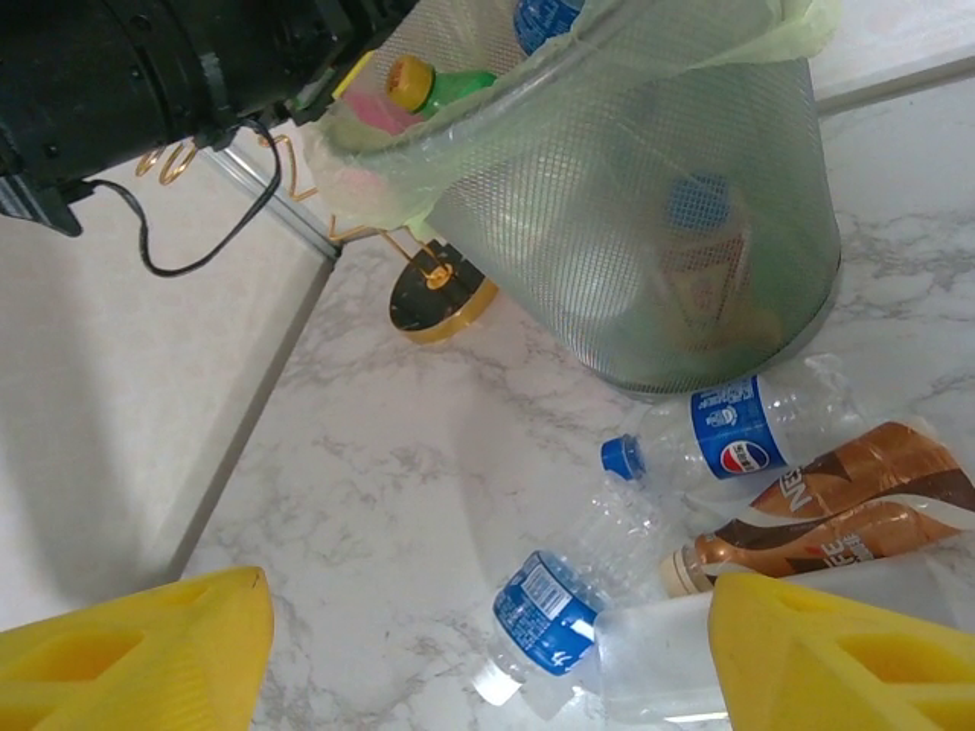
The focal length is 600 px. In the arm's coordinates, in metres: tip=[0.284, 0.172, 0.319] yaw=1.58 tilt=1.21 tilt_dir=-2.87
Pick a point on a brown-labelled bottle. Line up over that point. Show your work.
Brown-labelled bottle: pixel (824, 510)
Spot straight below the gripper: below the image
Error right in the image: about 0.037 m
Error up in the image: about 0.107 m
Image right, in the arm's axes = (cos(yaw), sin(yaw)) = (cos(1.58), sin(1.58)) = (-0.009, 1.000)
Image up, in the arm's axes = (-sin(yaw), cos(yaw)) = (-1.000, -0.009)
Move = error right * image right + error up * image up = 0.037 * (-0.009, 1.000) + 0.107 * (-1.000, -0.009) = (-0.107, 0.036) m
Goal = tip + move = (0.284, 0.172) + (-0.107, 0.036) = (0.177, 0.208) m
Distance to move = sqrt((-0.107)^2 + 0.036^2) = 0.113 m
Lined up before moving (within 0.02 m)? 0.113 >= 0.02, so no
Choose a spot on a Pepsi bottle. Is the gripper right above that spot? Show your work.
Pepsi bottle: pixel (747, 434)
Spot straight below the gripper: below the image
Error right in the image: about 0.012 m
Error up in the image: about 0.162 m
Image right, in the arm's axes = (cos(yaw), sin(yaw)) = (cos(1.58), sin(1.58)) = (-0.009, 1.000)
Image up, in the arm's axes = (-sin(yaw), cos(yaw)) = (-1.000, -0.009)
Move = error right * image right + error up * image up = 0.012 * (-0.009, 1.000) + 0.162 * (-1.000, -0.009) = (-0.162, 0.011) m
Goal = tip + move = (0.284, 0.172) + (-0.162, 0.011) = (0.122, 0.183) m
Distance to move = sqrt((-0.162)^2 + 0.011^2) = 0.162 m
Lined up (within 0.02 m)? 0.162 >= 0.02, so no
